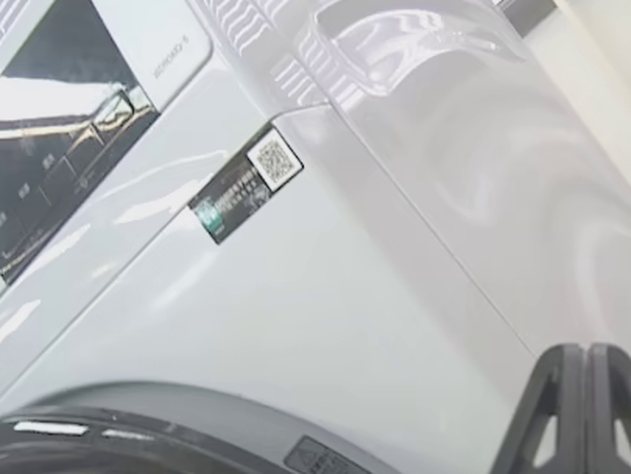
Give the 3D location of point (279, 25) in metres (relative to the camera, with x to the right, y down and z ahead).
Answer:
(-0.015, -0.103, 0.411)

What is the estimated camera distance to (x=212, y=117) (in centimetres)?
38.0

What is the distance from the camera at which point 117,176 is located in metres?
0.424

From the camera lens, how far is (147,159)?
410mm

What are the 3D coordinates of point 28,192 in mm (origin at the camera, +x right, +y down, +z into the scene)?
(-143, -21, 466)

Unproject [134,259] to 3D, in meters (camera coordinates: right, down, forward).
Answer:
(-0.087, 0.013, 0.433)

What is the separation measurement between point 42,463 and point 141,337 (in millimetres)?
78

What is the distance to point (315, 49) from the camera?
1.375ft

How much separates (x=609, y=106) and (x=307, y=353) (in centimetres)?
95.7

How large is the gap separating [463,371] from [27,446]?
0.233m

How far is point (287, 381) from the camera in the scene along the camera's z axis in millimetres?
406

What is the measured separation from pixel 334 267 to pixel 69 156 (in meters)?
0.154

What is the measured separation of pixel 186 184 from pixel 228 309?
0.063 meters

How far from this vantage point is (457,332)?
35.0 cm

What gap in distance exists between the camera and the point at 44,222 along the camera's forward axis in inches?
18.26

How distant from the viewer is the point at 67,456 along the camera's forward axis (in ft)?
1.394

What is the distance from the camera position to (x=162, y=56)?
0.389 metres

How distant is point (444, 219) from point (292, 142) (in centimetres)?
8.8
